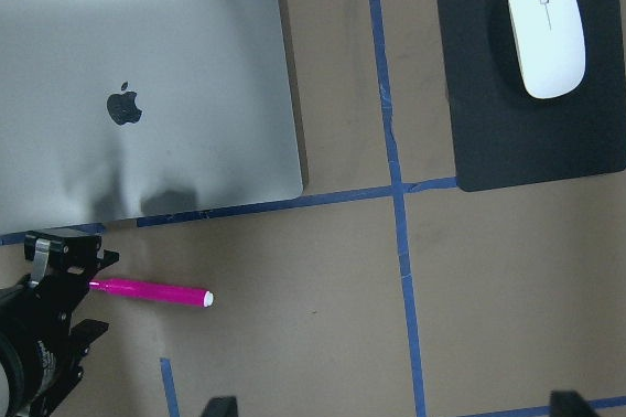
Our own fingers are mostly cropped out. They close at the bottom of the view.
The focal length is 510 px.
- up or down in the cam view to aim at the mouse
A. up B. down
- A.
- how much left or right till im lined up with the mouse
A. left: 15cm B. right: 15cm
- B.
- How far should I advance the hand so its fingertips are level with the mouse?
A. 19cm B. 8cm C. 12cm D. 31cm
- D.
